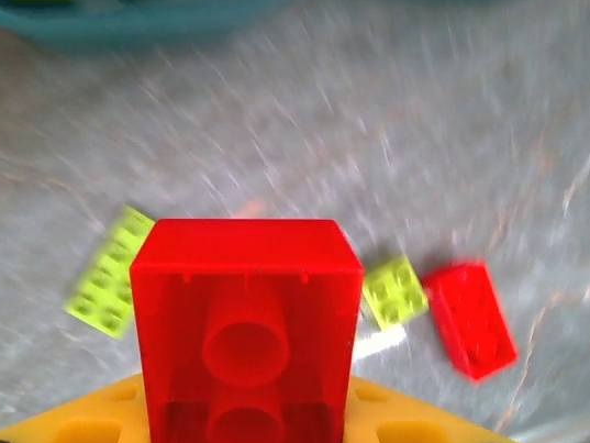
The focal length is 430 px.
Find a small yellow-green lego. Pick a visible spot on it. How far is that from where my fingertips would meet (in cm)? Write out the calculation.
Where the fingertips would meet: at (246, 397), depth ≈ 9.4 cm
Small yellow-green lego: at (393, 291), depth ≈ 24.0 cm
Forward = object depth - fingertip depth = 24.0 - 9.4 = 14.6 cm
Right of the fingertips ≈ 8.4 cm
Down from the fingertips ≈ -0.4 cm
Total distance = √(forward² + right² + down²) = √(14.6² + 8.4² + (-0.4)²) = 16.8 cm
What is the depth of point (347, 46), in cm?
24.7
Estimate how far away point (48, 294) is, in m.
0.229
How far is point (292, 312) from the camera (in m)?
0.061
